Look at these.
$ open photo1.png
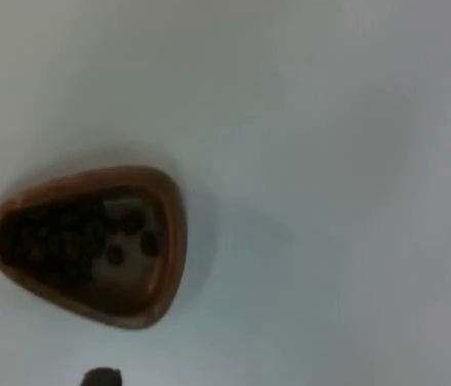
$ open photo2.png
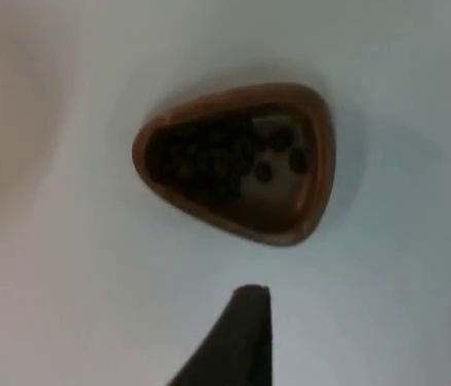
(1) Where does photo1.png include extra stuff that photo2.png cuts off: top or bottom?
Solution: top
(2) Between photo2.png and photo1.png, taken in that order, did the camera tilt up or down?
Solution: up
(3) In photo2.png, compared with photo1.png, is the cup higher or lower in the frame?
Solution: higher
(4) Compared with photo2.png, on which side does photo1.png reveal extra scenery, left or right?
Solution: right
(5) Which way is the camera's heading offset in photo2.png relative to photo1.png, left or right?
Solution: left
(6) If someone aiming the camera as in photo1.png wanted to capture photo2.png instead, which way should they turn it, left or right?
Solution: left
